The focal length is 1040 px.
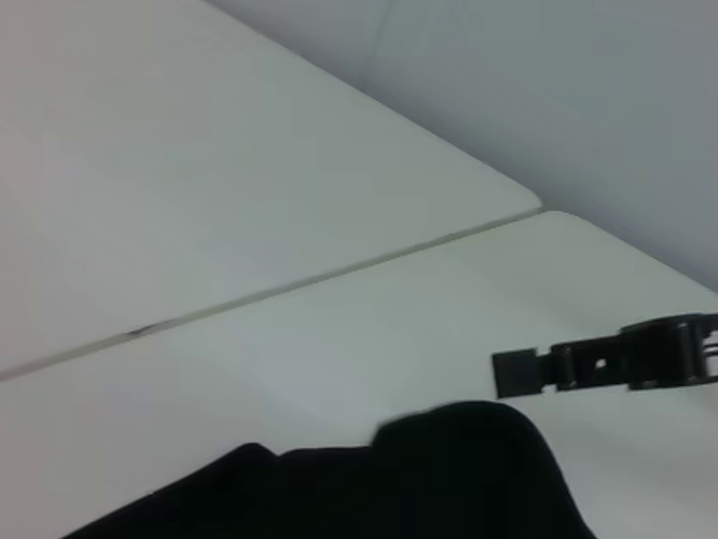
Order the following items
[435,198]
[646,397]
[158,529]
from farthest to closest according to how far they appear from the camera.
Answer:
[435,198], [646,397], [158,529]

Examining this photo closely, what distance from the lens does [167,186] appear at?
607 mm

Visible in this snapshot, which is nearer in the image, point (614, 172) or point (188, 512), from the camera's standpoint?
point (188, 512)

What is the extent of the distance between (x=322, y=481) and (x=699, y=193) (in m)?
0.526

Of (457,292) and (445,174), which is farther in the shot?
(445,174)

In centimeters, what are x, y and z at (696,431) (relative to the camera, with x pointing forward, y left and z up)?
(58.4, -18.7, -9.0)

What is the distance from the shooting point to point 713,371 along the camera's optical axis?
0.392 meters

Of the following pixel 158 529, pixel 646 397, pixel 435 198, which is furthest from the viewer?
pixel 435 198

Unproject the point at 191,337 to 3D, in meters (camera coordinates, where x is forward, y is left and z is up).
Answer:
(0.477, 0.076, -0.031)

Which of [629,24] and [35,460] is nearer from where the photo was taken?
[35,460]

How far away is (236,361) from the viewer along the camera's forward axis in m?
0.473

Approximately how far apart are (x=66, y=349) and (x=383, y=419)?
0.468 ft

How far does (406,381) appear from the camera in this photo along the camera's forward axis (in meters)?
0.512

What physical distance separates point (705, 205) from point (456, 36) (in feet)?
0.822

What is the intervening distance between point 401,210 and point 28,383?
35.3 cm

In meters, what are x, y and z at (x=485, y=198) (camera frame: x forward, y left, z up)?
(0.800, -0.097, 0.055)

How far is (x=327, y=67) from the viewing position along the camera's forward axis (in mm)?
962

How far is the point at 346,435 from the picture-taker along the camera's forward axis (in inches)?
17.86

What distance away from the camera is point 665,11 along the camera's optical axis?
80.7 cm

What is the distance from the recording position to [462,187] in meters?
0.805

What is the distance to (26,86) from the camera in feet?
2.169

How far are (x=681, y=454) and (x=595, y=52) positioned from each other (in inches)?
15.56

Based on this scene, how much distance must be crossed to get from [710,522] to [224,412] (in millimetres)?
240
